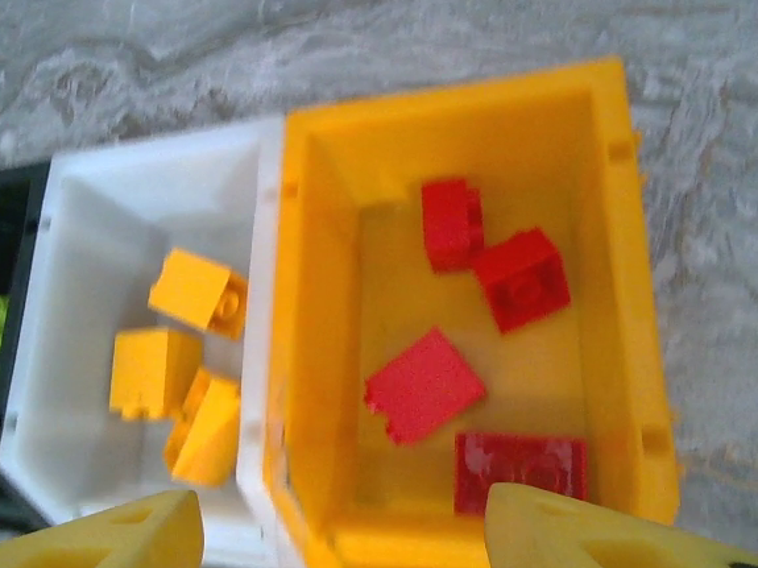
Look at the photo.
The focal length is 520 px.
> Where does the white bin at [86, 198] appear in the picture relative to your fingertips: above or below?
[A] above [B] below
A
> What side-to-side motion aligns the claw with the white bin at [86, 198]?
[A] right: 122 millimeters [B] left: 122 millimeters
B
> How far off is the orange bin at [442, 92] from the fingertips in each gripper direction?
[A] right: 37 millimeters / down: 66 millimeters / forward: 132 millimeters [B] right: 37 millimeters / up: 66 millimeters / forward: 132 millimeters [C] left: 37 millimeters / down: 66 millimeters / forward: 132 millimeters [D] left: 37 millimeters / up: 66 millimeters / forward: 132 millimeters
B
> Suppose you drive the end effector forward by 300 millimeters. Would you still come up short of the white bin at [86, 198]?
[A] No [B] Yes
A
